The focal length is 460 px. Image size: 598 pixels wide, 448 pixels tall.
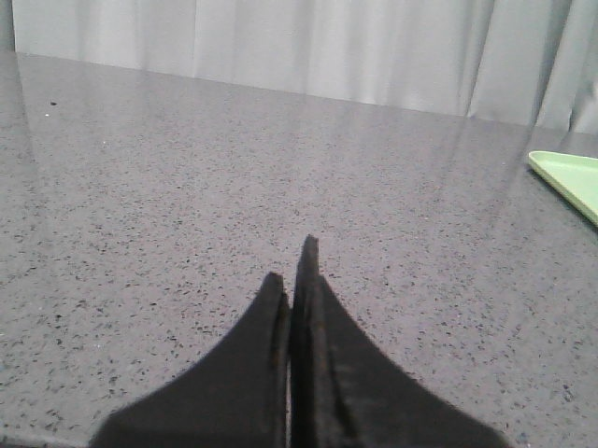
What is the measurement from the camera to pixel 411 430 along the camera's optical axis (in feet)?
0.192

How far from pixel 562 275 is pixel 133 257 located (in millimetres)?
278

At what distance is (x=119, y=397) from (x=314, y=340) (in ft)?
0.421

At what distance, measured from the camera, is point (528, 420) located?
0.195 metres

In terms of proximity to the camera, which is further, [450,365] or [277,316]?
[450,365]

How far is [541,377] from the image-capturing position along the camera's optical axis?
21.9cm

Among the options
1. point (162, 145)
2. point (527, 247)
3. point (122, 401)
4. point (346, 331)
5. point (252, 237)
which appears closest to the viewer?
point (346, 331)

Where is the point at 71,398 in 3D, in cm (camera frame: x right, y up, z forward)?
(-8.8, -7.5, 17.7)

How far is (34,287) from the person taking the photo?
23.3 cm

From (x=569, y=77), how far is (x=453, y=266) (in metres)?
0.556

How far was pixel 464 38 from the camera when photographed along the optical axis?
69.0 centimetres

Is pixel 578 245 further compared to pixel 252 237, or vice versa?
pixel 578 245

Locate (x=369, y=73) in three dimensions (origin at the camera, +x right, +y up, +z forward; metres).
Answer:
(0.110, 0.205, 0.723)

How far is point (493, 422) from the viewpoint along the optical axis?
0.629ft

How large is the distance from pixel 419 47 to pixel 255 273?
0.554 meters

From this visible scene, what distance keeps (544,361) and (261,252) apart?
16.5 centimetres

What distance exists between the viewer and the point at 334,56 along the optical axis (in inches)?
28.21

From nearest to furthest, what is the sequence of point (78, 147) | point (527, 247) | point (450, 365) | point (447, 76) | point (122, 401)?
point (122, 401)
point (450, 365)
point (527, 247)
point (78, 147)
point (447, 76)

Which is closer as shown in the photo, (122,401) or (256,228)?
(122,401)

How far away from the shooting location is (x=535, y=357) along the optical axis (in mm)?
233

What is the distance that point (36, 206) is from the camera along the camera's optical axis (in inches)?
12.05

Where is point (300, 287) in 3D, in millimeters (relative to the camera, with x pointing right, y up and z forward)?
(0, -23, 122)

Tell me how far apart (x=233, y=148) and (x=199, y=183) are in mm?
97
